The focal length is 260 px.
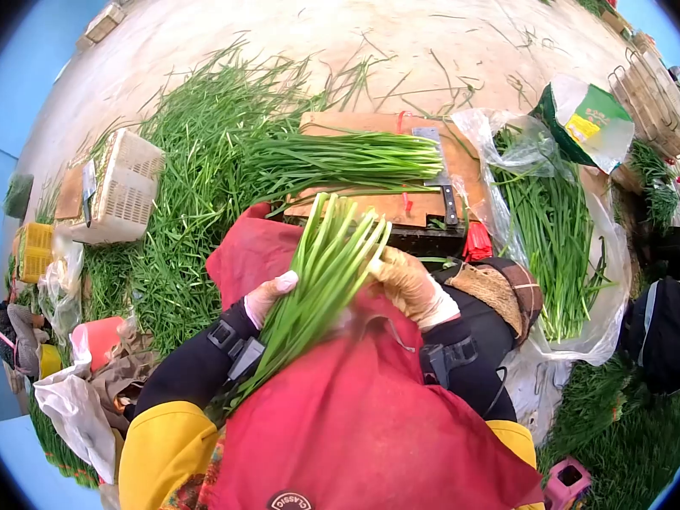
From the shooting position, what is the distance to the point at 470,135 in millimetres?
498

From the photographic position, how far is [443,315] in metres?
0.33

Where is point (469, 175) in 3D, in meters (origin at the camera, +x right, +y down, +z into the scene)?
(0.330, -0.206, 0.590)

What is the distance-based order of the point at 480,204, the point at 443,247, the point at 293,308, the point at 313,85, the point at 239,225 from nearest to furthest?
the point at 293,308, the point at 239,225, the point at 480,204, the point at 443,247, the point at 313,85

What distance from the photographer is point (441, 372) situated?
29.8cm

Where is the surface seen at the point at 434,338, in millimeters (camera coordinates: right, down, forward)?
(137, 123, 352)

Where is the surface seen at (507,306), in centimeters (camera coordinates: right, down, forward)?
(29.3, 9.1, 38.4)

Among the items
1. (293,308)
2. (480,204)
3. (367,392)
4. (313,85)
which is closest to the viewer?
(367,392)

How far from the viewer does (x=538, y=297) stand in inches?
15.48

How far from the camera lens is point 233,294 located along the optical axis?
42.0 centimetres

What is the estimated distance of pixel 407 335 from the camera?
0.43 metres

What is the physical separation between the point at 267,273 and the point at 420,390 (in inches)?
11.70

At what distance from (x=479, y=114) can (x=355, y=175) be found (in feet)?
1.11

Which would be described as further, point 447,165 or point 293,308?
point 447,165

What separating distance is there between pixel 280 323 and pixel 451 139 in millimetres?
599

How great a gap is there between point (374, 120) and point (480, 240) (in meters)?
0.41

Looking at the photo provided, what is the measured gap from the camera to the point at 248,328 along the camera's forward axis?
1.123 feet

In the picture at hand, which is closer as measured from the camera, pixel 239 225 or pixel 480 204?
pixel 239 225

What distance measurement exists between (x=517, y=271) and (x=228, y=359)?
1.681ft

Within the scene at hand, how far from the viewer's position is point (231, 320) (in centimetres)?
34.1

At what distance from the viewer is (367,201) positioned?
609mm

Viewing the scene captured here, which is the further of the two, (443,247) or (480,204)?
(443,247)

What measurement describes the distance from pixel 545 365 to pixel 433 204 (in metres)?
0.91
